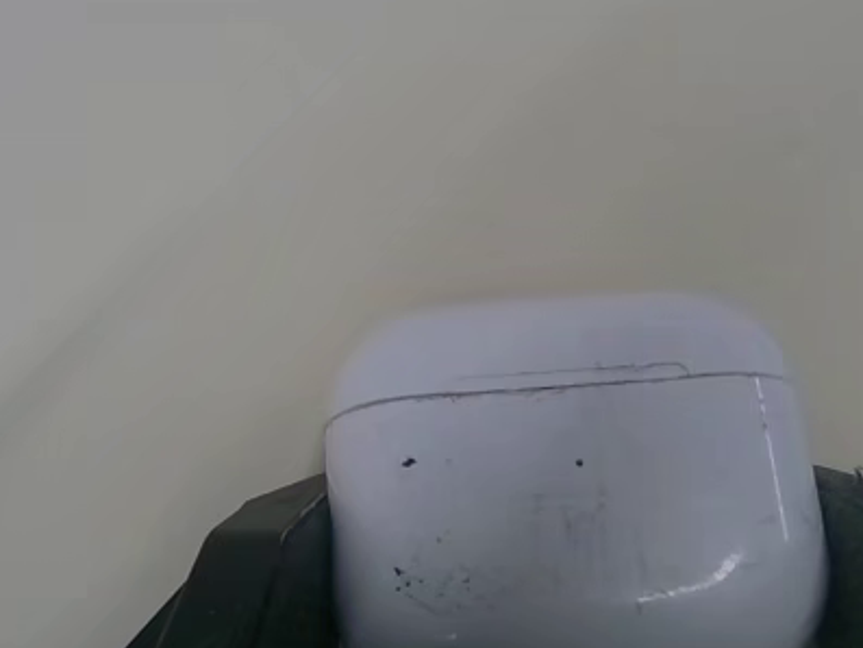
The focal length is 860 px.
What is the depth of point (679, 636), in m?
0.08
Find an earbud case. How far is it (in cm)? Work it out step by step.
Location: (574, 501)
Edge pixels: (334, 525), (814, 482)
Size in the image = sqrt((814 - 334)^2 + (525 - 482)^2) = 482 px
Actual size: about 4.8 cm
Distance = focal length * actual size / size in the image = 860 * 4.8 / 482 = 8.6 cm
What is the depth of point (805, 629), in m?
0.08
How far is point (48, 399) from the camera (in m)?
0.11
